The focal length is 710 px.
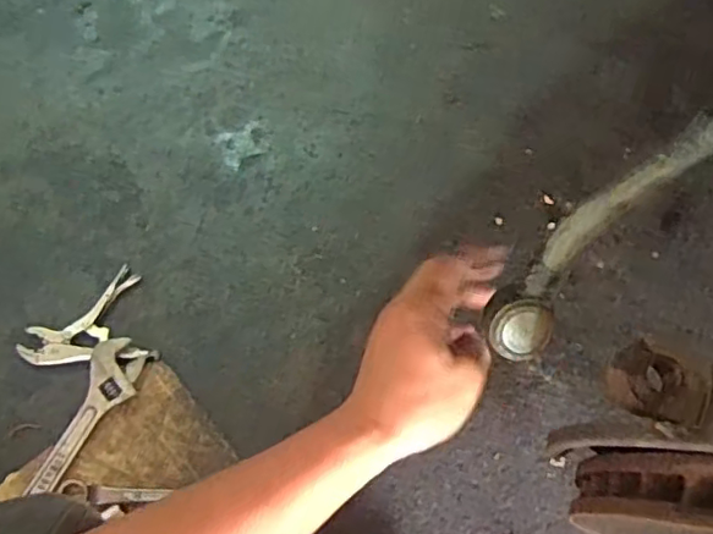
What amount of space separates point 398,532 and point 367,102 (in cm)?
60.4

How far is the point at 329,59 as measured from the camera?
3.575ft

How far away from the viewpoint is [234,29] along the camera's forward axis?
1117mm

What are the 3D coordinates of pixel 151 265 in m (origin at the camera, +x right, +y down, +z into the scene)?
(-0.282, -0.001, 0.950)

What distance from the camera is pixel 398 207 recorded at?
1.008 m

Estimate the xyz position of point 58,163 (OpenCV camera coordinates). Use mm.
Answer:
(-434, -151, 1006)

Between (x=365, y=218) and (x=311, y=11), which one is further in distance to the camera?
(x=311, y=11)

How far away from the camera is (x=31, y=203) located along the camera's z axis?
0.976 metres

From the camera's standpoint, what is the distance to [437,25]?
1100 mm

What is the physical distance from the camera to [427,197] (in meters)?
1.016

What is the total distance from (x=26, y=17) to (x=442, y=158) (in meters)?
0.686

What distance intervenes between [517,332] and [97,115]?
82.3cm

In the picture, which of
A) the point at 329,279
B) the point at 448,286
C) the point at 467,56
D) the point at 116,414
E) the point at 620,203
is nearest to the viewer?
the point at 620,203

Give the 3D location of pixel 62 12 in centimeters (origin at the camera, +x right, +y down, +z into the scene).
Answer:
(-46.6, -40.2, 110.9)

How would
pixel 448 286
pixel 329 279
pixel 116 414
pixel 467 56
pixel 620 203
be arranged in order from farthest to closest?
1. pixel 467 56
2. pixel 329 279
3. pixel 116 414
4. pixel 448 286
5. pixel 620 203

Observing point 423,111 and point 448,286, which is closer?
point 448,286

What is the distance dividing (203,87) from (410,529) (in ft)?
2.291

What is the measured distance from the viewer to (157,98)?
3.495 feet

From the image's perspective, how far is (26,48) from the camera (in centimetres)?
107.5

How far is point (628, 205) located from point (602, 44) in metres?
0.765

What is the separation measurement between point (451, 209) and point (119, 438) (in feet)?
1.774

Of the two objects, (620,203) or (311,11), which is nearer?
(620,203)

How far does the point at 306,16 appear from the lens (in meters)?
1.117
